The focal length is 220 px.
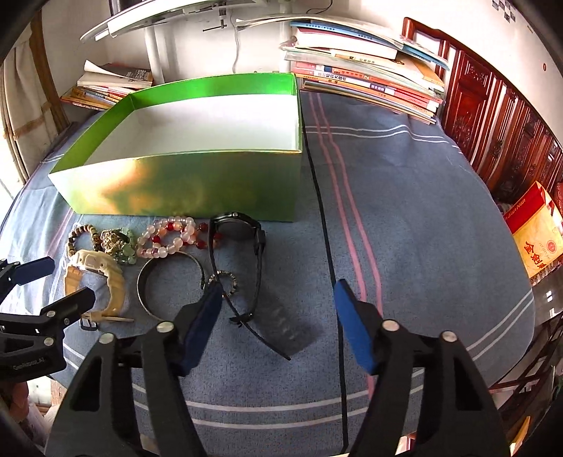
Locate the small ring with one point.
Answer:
(225,281)

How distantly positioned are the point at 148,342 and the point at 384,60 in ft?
1.454

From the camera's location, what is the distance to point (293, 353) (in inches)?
4.98

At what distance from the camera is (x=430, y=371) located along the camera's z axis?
53 millimetres

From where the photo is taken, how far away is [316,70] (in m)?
0.331

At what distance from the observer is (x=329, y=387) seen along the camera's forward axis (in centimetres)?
11.2

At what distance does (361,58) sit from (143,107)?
0.370 metres

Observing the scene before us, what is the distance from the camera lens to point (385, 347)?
2.55 inches

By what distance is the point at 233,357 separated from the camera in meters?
0.123

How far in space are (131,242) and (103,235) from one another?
3.2 cm

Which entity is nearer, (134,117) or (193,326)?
(193,326)

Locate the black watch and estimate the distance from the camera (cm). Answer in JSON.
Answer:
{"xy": [239, 246], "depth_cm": 17.3}

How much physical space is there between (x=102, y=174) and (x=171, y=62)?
55.1 cm

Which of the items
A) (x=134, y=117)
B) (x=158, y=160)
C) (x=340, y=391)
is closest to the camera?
(x=340, y=391)

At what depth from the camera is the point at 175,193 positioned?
0.159 metres

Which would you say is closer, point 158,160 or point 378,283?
point 158,160

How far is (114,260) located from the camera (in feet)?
0.471

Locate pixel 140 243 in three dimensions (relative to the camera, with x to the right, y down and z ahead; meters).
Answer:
(-0.123, 0.013, 0.166)

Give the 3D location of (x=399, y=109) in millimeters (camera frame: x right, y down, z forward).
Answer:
(236, -232, 327)
